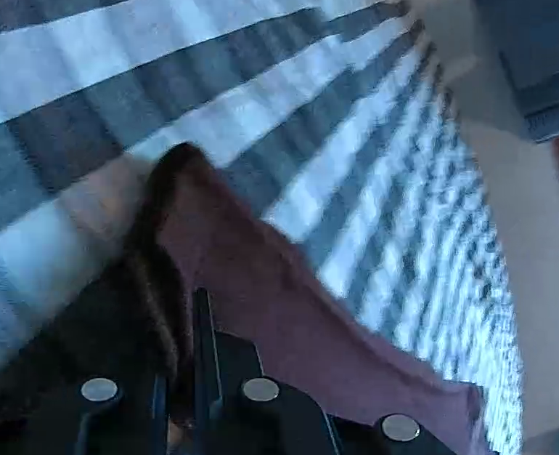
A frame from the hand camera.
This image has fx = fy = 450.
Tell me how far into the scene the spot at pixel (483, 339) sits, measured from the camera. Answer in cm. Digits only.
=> 61.5
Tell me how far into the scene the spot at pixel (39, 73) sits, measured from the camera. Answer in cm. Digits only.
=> 9.9
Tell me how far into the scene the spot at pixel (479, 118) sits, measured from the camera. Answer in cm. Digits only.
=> 88.9
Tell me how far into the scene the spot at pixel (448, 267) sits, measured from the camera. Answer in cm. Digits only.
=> 46.2
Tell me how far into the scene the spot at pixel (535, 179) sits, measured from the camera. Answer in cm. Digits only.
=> 91.5
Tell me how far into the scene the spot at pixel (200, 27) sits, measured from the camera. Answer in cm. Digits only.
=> 16.7
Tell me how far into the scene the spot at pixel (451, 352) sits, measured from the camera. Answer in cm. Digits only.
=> 42.8
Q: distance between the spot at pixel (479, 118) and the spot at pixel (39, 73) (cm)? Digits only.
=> 95.7
